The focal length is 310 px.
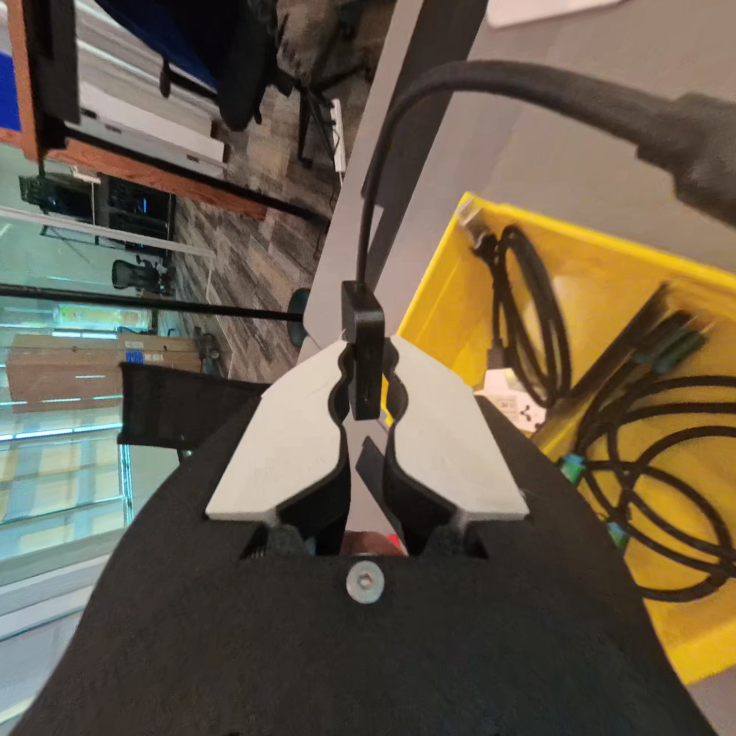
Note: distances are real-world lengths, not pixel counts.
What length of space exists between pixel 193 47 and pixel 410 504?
2.21 meters

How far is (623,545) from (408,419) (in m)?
0.26

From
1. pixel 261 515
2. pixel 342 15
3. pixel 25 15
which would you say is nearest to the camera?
pixel 261 515

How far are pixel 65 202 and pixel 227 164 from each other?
120.19 inches

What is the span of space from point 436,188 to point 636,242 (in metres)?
0.23

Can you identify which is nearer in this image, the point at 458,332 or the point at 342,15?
the point at 458,332

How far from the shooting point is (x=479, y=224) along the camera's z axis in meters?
0.25

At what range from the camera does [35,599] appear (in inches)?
130.32

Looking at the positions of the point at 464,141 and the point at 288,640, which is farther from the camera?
the point at 464,141

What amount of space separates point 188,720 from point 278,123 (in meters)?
3.02

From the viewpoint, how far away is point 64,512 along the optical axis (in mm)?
3961

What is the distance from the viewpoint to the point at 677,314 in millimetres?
211

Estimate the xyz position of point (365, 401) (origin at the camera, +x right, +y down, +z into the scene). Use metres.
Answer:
(-0.001, 0.016, 0.147)

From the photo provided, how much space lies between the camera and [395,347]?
117 mm

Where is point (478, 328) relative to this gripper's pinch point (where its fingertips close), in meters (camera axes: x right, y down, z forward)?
(0.124, -0.034, 0.203)

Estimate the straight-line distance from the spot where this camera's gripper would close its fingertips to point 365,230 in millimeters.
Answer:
69

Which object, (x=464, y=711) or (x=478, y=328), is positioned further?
(x=478, y=328)

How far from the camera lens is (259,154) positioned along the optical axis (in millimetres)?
2593

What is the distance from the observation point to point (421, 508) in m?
0.07

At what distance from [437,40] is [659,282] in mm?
418

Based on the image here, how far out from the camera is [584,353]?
26.6 cm

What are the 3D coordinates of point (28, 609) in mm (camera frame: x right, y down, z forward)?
(-3602, 2561, 3273)

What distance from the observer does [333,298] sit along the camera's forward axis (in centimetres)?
57.2

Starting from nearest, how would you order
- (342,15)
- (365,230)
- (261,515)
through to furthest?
(261,515) < (365,230) < (342,15)

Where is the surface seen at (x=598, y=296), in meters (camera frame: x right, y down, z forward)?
(0.191, -0.060, 0.256)

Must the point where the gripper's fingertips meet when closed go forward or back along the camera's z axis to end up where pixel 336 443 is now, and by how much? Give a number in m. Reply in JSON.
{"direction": "back", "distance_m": 0.065}

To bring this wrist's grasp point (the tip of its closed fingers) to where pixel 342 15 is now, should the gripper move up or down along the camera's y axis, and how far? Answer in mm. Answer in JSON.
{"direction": "up", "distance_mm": 1878}
